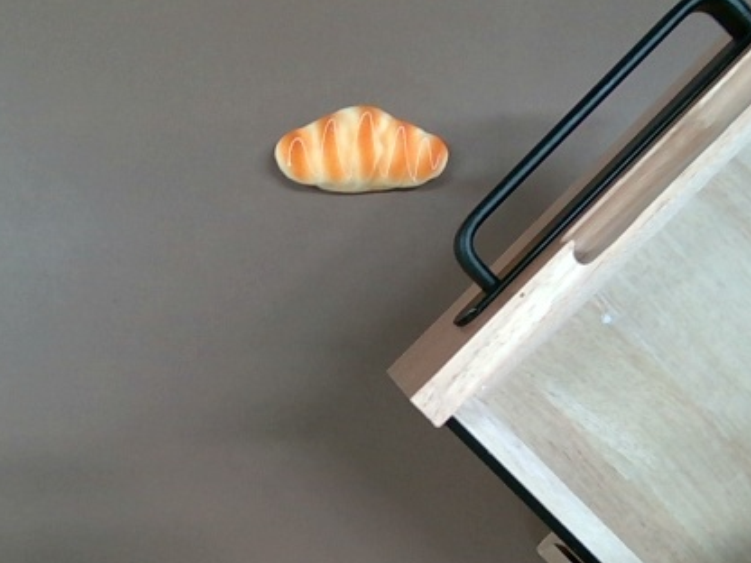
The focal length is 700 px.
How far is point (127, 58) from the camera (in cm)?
56.0
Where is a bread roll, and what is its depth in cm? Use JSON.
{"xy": [358, 148], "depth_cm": 53.6}
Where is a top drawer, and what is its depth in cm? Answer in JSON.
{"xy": [676, 378], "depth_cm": 37.1}
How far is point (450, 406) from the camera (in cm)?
27.8
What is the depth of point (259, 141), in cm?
56.4
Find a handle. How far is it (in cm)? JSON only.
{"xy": [715, 2], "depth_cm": 29.8}
